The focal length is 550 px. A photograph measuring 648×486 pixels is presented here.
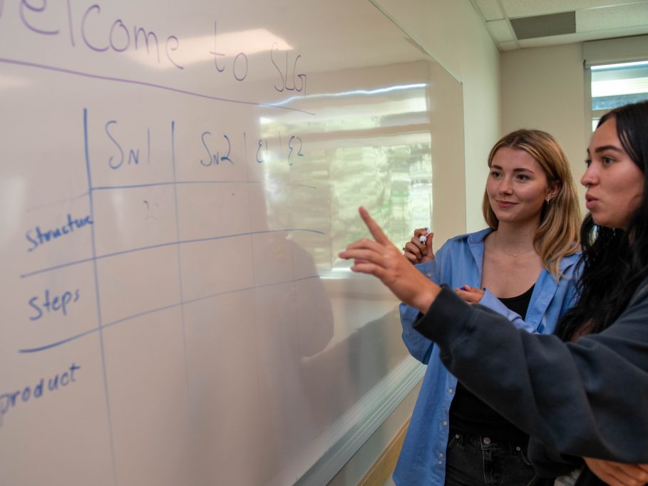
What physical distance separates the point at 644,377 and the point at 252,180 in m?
0.78

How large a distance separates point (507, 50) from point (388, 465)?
4.81 m

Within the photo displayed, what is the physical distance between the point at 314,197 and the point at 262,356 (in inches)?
17.7

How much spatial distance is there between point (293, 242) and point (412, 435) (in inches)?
26.6

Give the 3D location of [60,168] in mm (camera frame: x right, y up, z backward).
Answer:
(-361, 102, -743)

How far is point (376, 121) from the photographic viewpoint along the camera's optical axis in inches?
73.6

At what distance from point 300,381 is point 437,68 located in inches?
75.6

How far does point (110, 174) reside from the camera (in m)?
0.82

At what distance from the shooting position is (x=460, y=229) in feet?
10.7

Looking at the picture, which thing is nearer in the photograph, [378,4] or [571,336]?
[571,336]

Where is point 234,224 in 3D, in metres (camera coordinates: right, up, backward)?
(-0.18, 0.04, -1.11)

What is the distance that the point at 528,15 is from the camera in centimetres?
433

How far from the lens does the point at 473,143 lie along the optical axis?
381 cm

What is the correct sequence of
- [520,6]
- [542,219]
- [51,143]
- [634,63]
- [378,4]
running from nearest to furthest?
[51,143]
[542,219]
[378,4]
[520,6]
[634,63]

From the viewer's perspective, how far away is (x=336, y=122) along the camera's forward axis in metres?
1.57

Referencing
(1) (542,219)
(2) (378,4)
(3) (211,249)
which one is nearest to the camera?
(3) (211,249)

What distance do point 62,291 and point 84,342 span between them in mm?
86

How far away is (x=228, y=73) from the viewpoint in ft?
3.57

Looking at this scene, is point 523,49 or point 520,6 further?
point 523,49

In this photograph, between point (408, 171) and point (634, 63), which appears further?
point (634, 63)

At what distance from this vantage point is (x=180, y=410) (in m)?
0.97

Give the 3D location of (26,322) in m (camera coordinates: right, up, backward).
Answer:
(-0.38, -0.10, -0.69)

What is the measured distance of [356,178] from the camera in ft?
5.64
